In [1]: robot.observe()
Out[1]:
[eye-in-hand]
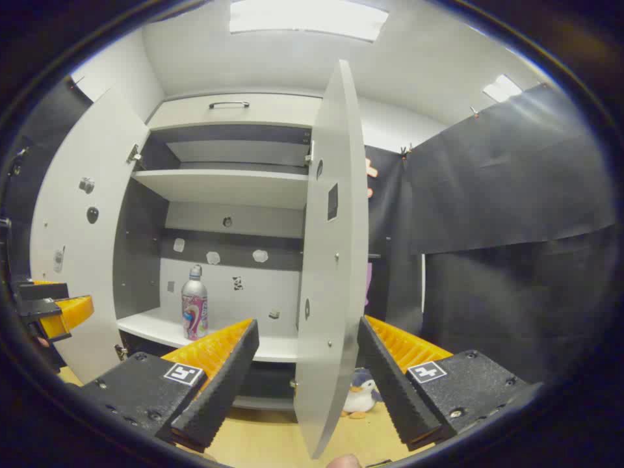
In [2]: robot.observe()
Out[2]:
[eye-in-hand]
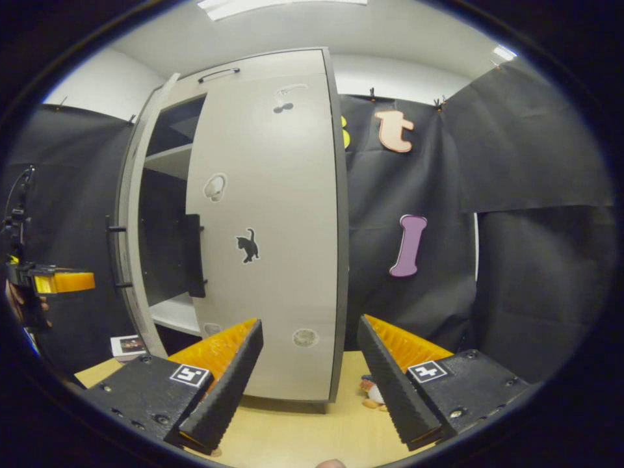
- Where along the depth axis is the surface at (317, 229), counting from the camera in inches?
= 11.8
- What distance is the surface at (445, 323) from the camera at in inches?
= 32.1
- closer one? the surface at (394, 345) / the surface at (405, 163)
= surface at (394, 345)
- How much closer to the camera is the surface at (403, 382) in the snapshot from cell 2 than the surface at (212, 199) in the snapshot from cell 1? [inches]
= 20.3
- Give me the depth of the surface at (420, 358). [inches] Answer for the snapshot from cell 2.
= 3.1
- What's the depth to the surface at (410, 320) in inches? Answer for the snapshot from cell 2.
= 34.0
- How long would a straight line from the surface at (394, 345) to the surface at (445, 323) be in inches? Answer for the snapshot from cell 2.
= 41.8
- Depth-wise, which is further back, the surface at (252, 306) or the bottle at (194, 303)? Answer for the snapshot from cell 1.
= surface at (252, 306)
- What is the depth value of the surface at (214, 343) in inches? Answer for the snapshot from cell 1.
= 3.9
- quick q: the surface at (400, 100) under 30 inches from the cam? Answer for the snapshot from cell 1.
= No
